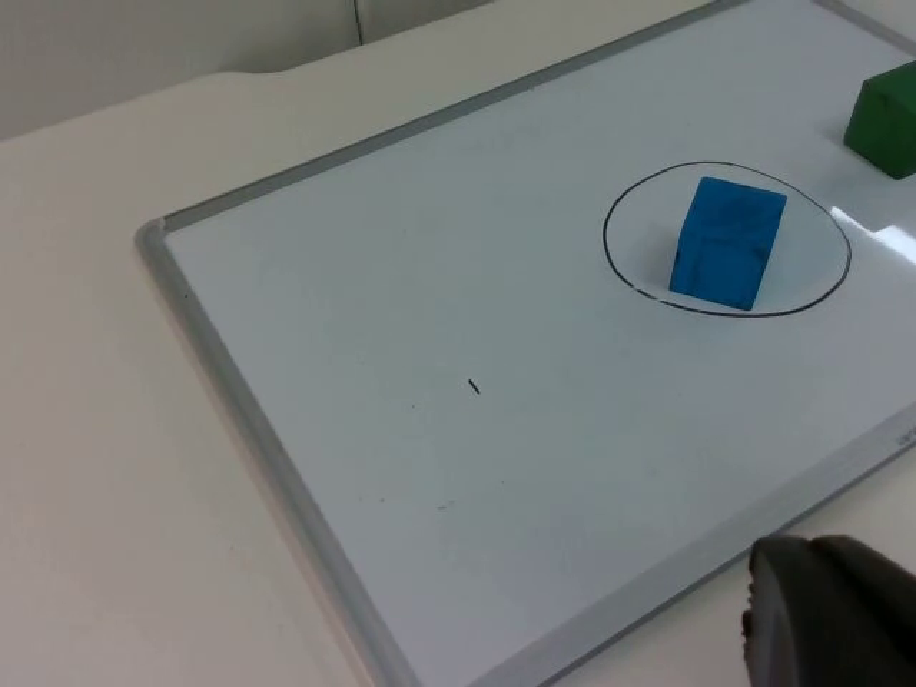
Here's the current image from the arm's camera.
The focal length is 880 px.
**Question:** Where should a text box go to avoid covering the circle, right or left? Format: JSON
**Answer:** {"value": "left"}

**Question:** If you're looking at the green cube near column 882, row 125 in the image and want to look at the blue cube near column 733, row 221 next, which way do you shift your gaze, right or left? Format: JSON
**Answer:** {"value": "left"}

